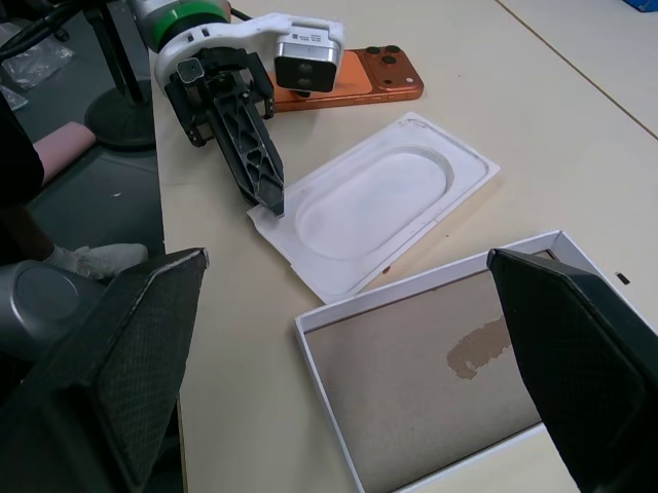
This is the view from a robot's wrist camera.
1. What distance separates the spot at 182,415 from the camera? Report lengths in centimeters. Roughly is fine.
20 cm.
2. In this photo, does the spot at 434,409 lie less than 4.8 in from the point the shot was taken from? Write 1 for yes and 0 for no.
0
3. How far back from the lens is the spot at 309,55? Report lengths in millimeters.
257 mm.
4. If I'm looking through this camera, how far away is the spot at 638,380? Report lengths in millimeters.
55 mm.
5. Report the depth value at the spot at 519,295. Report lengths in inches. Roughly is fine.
3 in.
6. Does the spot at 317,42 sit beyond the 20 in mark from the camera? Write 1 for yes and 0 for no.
0
